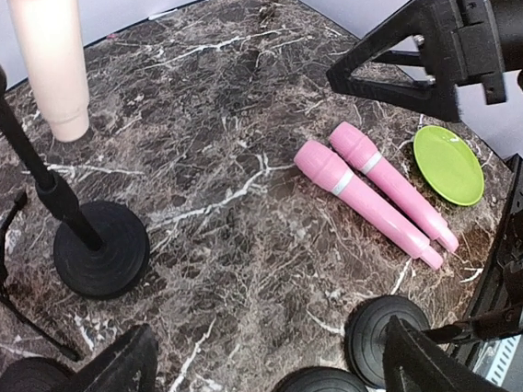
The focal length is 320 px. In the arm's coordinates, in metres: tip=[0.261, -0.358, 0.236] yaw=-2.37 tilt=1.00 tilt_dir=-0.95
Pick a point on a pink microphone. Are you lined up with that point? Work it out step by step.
Pink microphone: pixel (327, 169)
Where the gripper would land if lowered vertically: (221, 350)
Offset right in the picture ≈ 0.113 m
Offset up in the picture ≈ 0.197 m
Picture right, in the arm's axes = (cos(yaw), sin(yaw)) = (cos(-2.37), sin(-2.37)) = (-0.717, -0.697)
Picture up, in the arm's axes = (-sin(yaw), cos(yaw)) = (0.697, -0.717)
Move = offset right × picture right + offset up × picture up = 0.113 × (-0.717, -0.697) + 0.197 × (0.697, -0.717) = (0.056, -0.220) m
Goal = tip + move = (0.261, -0.358) + (0.056, -0.220) = (0.317, -0.578) m
Distance to move = √(0.056² + (-0.220)²) = 0.227 m
Lined up (within 0.02 m)? 0.227 ≥ 0.02, so no
